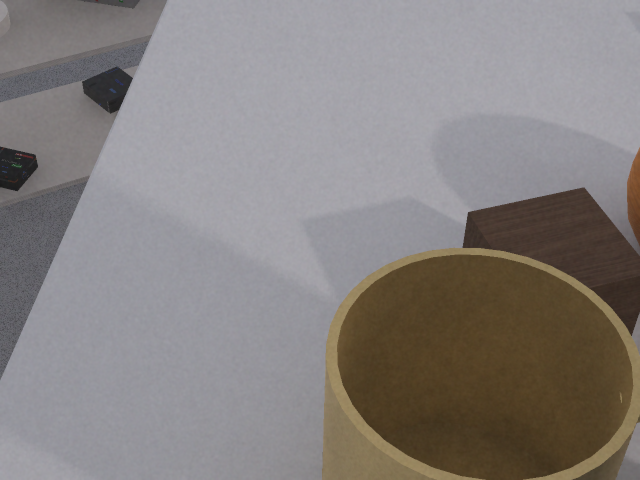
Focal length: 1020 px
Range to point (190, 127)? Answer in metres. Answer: Point (190, 127) sits about 0.488 m away.
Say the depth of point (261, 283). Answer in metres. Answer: Roughly 0.412 m from the viewpoint.
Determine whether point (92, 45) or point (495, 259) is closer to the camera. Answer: Point (495, 259), it seems.
